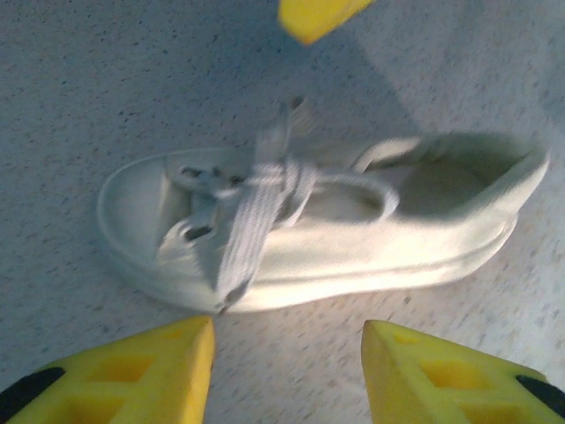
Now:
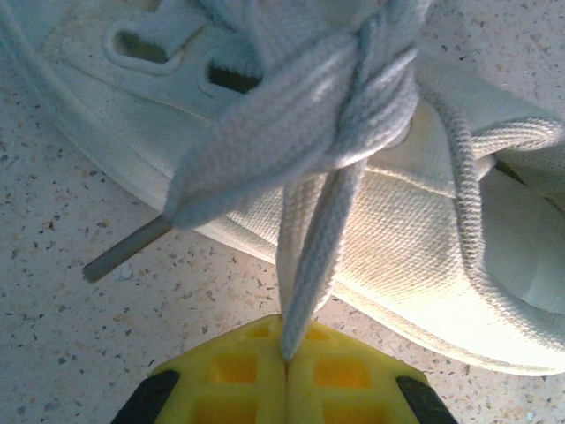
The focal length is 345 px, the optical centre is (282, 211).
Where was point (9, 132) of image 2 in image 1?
[121, 311]
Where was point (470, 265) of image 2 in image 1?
moved
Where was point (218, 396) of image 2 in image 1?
on the gripper
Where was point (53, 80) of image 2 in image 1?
[148, 281]
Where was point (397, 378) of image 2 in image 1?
on the gripper
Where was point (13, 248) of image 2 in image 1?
hidden
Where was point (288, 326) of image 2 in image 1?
on the gripper
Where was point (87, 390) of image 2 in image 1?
out of view
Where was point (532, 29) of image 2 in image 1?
hidden
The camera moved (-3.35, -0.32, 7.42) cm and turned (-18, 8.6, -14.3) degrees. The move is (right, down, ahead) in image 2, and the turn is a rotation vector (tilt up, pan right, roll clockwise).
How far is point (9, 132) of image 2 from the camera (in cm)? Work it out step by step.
Match in image 1: (121, 311)
Lens distortion: small
Without the rotation = (121, 311) rotated by (18, -8.6, 14.3) degrees = (50, 153)
Shift in x = 50 - 9 = 41 px
Pixels from centre = 50 - 282 = -232 px
Depth = (focal length * move right - pixels from centre * move ahead) / shift = (345 * (-3.35) - (-232) * 7.42) / 41 = (-1155.75 - (-1721.44)) / 41 = 565.69 / 41 = 13.8 cm
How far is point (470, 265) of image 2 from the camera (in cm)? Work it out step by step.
Match in image 1: it moved, so can't triangulate
Depth by eye: about 7.1 cm
